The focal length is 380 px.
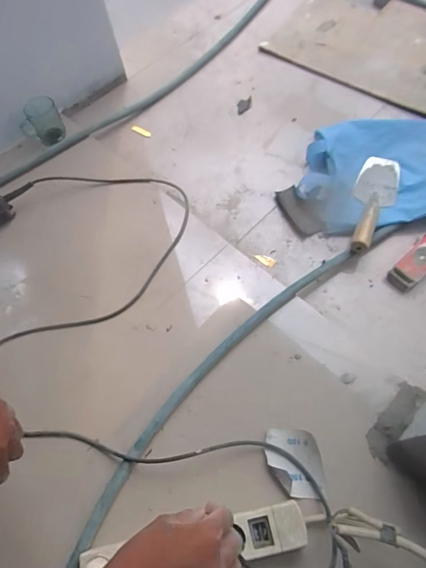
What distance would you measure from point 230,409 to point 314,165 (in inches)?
23.10

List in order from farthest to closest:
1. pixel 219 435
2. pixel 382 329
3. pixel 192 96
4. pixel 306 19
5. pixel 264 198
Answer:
pixel 306 19 > pixel 192 96 > pixel 264 198 > pixel 382 329 > pixel 219 435

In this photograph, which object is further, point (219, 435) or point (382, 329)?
point (382, 329)

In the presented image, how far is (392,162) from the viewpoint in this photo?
2.998 feet

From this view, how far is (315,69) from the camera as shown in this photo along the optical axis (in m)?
1.095

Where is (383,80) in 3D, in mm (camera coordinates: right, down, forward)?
(478, -569, 1068)

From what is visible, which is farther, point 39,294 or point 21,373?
point 39,294

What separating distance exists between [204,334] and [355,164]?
21.95 inches

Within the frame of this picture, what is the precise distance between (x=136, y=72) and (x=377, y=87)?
70.4cm

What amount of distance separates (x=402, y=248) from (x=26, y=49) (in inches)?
33.21

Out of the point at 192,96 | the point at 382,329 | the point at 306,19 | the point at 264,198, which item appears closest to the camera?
the point at 382,329

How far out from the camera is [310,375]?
667 mm

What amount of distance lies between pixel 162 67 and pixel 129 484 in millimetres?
1122

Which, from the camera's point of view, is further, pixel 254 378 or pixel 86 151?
pixel 86 151

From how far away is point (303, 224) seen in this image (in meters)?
0.831

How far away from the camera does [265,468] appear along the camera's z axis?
597mm

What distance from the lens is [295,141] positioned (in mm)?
932

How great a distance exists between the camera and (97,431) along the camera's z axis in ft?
2.126

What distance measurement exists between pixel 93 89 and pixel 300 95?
560mm

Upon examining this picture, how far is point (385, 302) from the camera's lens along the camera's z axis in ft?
2.493

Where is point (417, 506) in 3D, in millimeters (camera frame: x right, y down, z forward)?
(297, 323, 553)

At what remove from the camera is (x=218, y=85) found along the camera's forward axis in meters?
1.073

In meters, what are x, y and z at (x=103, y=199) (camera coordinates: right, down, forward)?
(-0.246, -0.190, 0.858)
